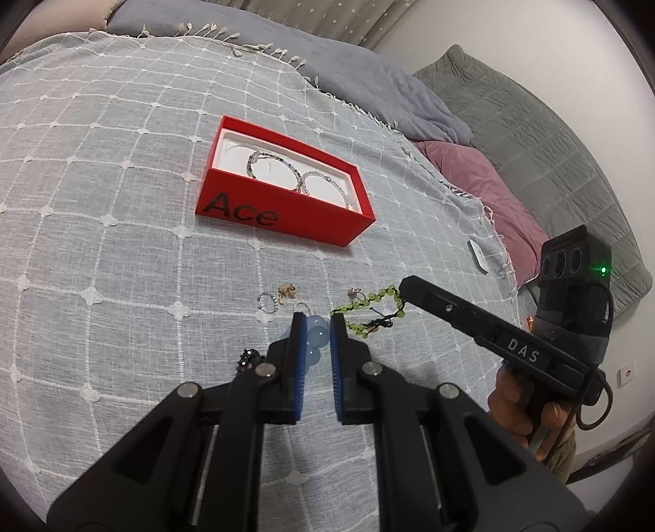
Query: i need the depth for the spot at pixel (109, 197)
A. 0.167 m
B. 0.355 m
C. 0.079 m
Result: A.
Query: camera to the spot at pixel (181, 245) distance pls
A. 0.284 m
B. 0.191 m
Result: B.
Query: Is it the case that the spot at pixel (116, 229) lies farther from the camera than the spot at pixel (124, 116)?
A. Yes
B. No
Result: B.
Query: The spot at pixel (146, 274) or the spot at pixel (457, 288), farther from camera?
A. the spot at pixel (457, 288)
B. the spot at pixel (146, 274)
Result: A.
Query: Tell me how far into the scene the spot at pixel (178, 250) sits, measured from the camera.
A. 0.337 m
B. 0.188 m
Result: B.
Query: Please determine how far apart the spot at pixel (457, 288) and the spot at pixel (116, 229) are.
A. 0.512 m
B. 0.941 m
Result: A.
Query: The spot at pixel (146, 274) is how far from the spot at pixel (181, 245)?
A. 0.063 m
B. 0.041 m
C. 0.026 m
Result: B.
